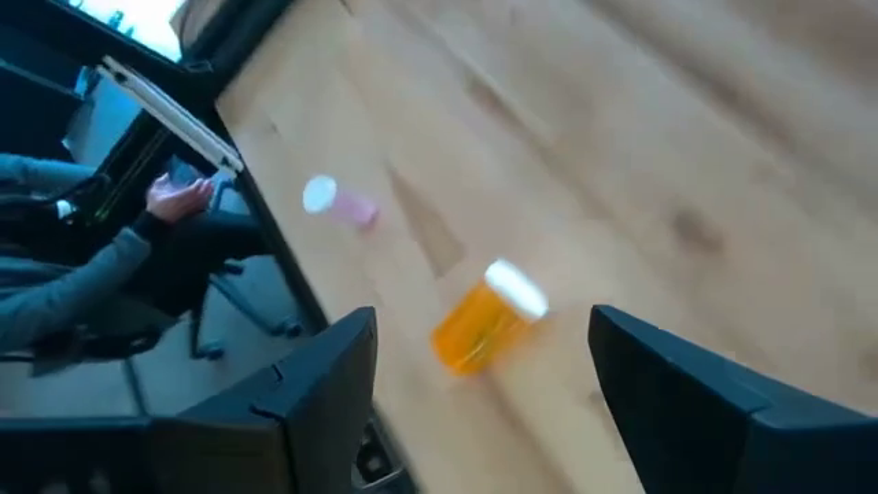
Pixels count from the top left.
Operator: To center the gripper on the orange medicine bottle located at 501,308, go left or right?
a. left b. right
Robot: b
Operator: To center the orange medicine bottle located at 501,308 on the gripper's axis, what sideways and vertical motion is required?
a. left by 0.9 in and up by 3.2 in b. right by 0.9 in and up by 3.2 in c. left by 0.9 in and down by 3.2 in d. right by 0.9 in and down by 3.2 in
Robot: d
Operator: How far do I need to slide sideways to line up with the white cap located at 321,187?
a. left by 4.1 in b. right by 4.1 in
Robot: a
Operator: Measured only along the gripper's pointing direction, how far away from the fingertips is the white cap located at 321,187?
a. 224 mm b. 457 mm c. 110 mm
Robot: a
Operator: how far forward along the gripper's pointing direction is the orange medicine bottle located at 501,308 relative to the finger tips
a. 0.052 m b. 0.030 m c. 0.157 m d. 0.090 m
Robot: c
